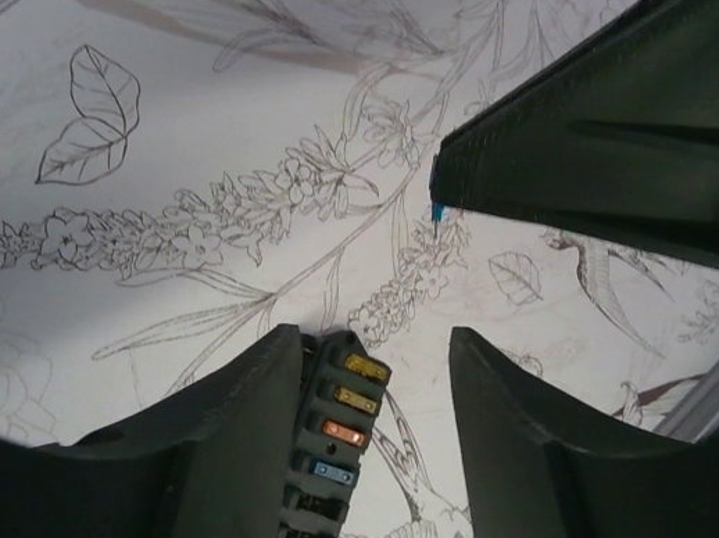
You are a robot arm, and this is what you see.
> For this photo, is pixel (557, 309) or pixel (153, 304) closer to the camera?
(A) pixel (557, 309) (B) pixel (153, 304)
B
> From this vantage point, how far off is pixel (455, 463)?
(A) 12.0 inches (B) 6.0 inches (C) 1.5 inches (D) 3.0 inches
A
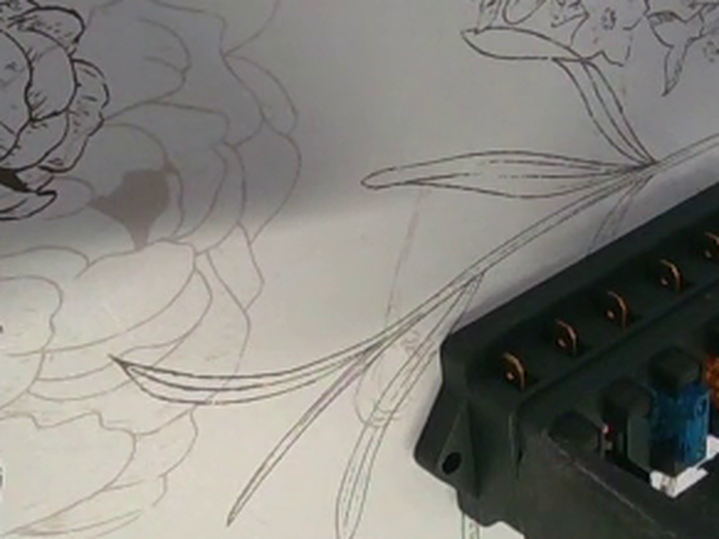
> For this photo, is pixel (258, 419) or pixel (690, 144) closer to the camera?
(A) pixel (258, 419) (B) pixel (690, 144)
A
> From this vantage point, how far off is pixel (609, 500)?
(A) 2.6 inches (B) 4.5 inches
B
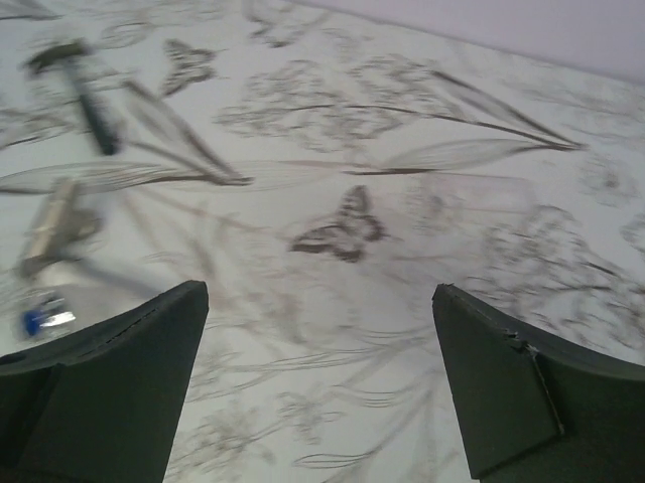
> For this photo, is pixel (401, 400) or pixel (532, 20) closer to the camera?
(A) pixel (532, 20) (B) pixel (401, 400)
B
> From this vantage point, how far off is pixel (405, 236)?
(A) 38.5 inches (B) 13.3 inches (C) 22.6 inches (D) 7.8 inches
B
